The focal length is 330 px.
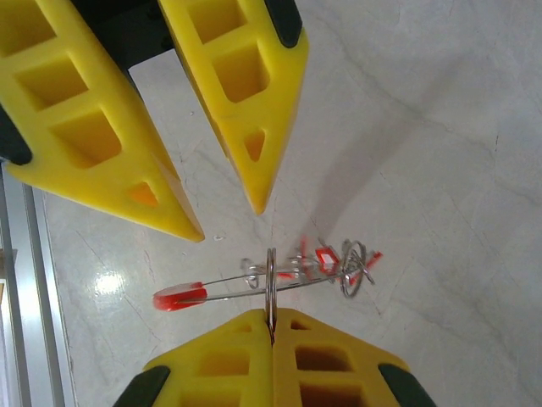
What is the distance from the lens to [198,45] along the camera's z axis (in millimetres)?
68

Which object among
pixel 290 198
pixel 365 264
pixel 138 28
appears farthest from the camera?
pixel 290 198

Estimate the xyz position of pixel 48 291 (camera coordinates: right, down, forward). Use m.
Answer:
(-0.211, 0.083, 0.318)

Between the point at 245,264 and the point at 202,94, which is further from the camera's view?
the point at 245,264

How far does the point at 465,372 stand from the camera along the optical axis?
27.2 cm

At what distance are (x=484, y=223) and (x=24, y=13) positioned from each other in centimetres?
34.4

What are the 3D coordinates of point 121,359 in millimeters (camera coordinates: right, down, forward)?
(-131, 140, 297)

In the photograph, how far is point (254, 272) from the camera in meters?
0.306

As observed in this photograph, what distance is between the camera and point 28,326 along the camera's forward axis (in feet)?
1.021

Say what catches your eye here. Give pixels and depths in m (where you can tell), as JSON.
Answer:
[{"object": "keys", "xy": [326, 259], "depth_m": 0.304}, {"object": "keyring", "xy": [271, 270]}]

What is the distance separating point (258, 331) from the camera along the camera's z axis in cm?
7.8

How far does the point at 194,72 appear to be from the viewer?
0.227 feet

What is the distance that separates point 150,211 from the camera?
0.072 m

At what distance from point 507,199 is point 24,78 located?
35.9cm

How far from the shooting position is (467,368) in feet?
0.895

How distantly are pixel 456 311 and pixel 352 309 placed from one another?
8.8 cm

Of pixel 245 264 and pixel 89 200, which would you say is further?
pixel 245 264

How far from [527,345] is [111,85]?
1.150 ft
